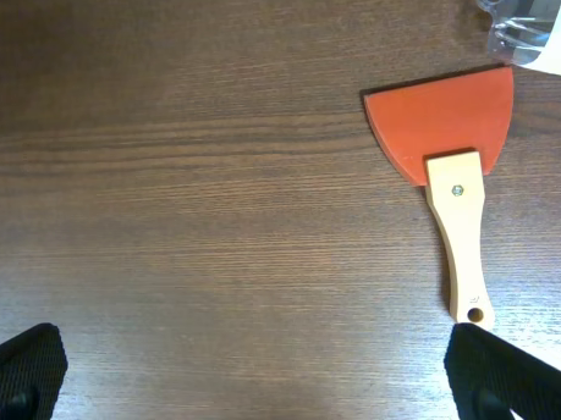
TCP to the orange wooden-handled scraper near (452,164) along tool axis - 18.5 centimeters
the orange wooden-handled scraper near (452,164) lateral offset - Right 13.8 centimeters
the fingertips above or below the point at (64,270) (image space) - Below
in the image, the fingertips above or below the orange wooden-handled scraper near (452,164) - Below
